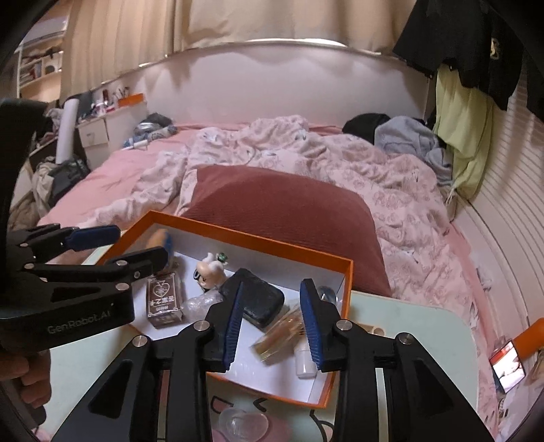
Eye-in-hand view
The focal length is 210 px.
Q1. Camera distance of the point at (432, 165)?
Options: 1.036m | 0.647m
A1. 0.647m

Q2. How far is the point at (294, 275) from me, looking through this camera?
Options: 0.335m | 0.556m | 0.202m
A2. 0.202m

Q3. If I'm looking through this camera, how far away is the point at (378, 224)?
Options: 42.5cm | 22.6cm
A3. 42.5cm

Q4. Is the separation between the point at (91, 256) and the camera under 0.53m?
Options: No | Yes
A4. Yes

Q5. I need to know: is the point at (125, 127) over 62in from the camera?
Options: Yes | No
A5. No

